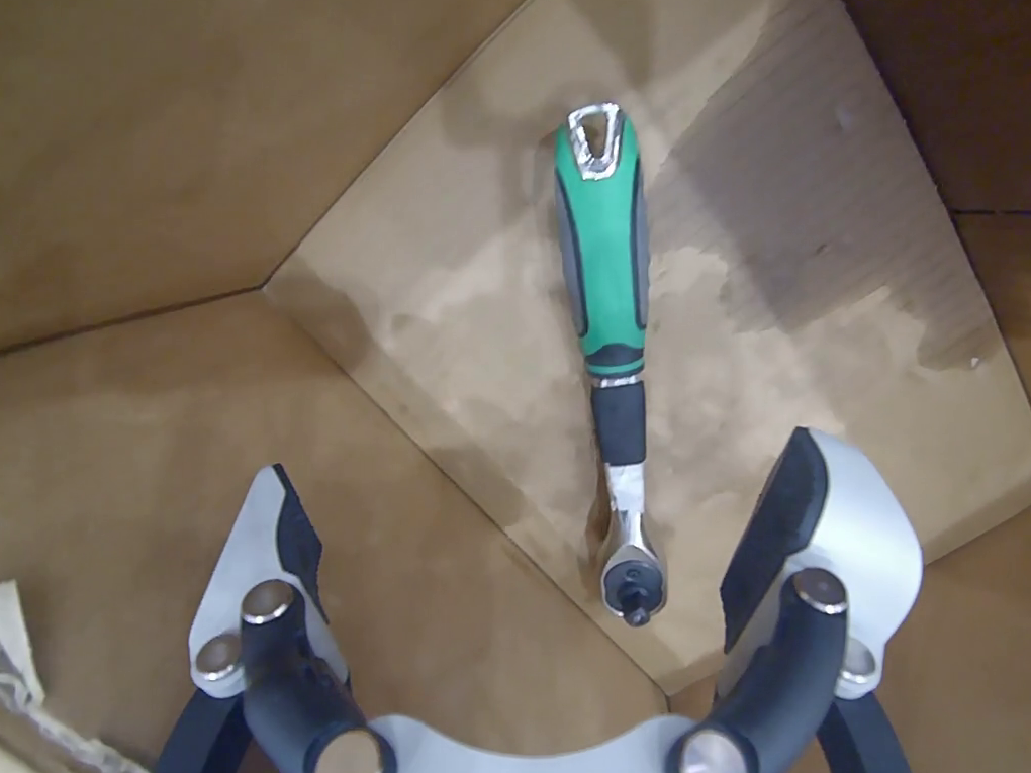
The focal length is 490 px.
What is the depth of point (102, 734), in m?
0.080
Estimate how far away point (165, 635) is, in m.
0.099
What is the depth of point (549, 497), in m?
0.223
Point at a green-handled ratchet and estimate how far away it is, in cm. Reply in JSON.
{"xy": [598, 170], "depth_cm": 14.6}
